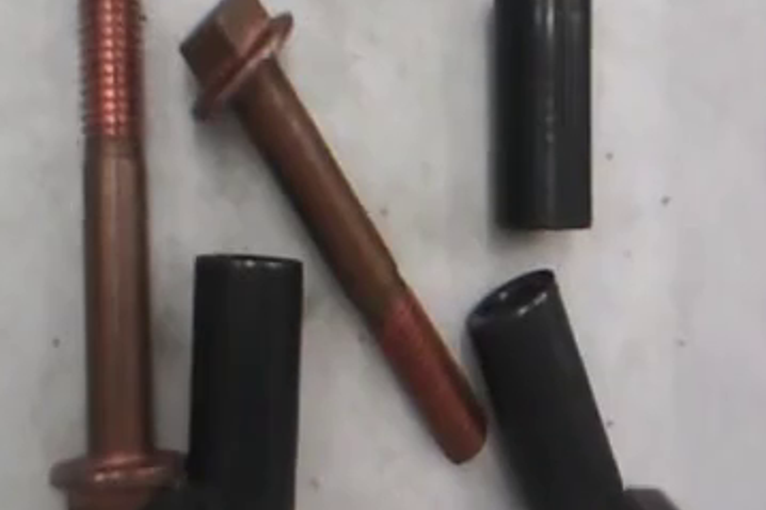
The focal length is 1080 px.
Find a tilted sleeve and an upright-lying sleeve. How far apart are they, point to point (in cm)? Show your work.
Tilted sleeve: pixel (547, 404), depth: about 16.7 cm
Upright-lying sleeve: pixel (246, 395), depth: about 15.4 cm
Difference in the image plane: about 4.5 cm
Depth difference = 16.7 - 15.4 = 1.3 cm
Distance = sqrt(difference in the image plane^2 + depth difference^2) = sqrt(4.5^2 + 1.3^2) = 4.7 cm
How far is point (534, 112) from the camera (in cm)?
16.8
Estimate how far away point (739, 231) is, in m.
0.200
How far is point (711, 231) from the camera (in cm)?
19.8
